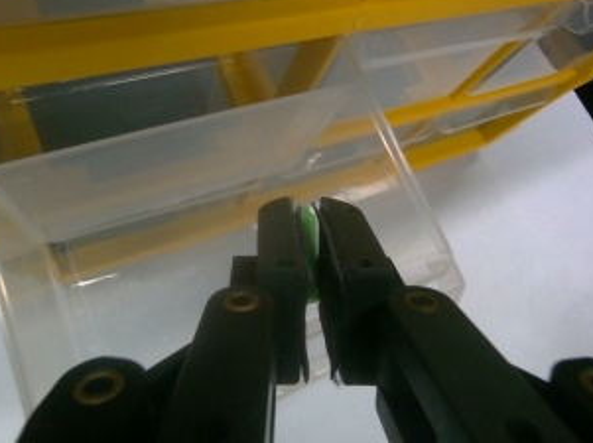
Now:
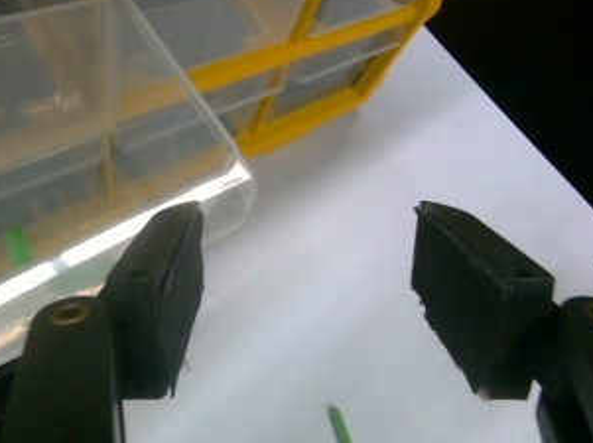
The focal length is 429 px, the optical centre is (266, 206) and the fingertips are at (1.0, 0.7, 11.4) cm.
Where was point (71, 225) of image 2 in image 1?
[205, 226]
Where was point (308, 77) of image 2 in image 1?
[452, 129]
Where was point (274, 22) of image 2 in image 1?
[438, 78]
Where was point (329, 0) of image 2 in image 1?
[502, 67]
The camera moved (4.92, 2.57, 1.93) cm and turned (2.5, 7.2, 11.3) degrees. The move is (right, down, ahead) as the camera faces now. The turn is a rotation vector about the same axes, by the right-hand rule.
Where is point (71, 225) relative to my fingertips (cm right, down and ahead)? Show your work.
In image 1: (205, 226)
Lens distortion: small
Corrected for the turn = (205, 226) rotated by (-2.5, -7.2, -11.3) degrees = (156, 263)
Shift in x = 156 − 71 = 85 px
Pixels from centre = 156 − 266 = -110 px
Depth = (focal length × move right − pixels from centre × move ahead) ÷ shift = (429 × 4.92 − (-110) × 1.93) ÷ 85 = (2110.68 − (-212.3)) ÷ 85 = 2322.98 ÷ 85 = 27.3 cm
Right of the camera = (x − centre x) × depth ÷ focal length = (71 − 266) × 27.3 ÷ 429 = -12.4 cm
Down from the camera = (y − centre y) × depth ÷ focal length = (225 − 206) × 27.3 ÷ 429 = 1.2 cm
From the fingertips = (right, down, depth) − fingertips = (-12.4, 1.2, 27.3) − (1.0, 0.7, 11.4) = (-13.4, 0.5, 15.9) cm
Would the fingertips close on that exact spot? no
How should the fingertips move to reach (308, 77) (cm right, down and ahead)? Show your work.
In image 1: (452, 129)
Lens distortion: small
Corrected for the turn = (452, 129) rotated by (-2.5, -7.2, -11.3) degrees = (374, 123)
Shift in x = 374 − 308 = 66 px
Pixels from centre = 374 − 266 = 108 px
Depth = (focal length × move right − pixels from centre × move ahead) ÷ shift = (429 × 4.92 − 108 × 1.93) ÷ 66 = (2110.68 − 208.44) ÷ 66 = 1902.24 ÷ 66 = 28.8 cm
Right of the camera = (x − centre x) × depth ÷ focal length = (308 − 266) × 28.8 ÷ 429 = 2.8 cm
Down from the camera = (y − centre y) × depth ÷ focal length = (77 − 206) × 28.8 ÷ 429 = -8.7 cm
From the fingertips = (right, down, depth) − fingertips = (2.8, -8.7, 28.8) − (1.0, 0.7, 11.4) = (1.8, -9.4, 17.4) cm
Would the fingertips close on that exact spot? no
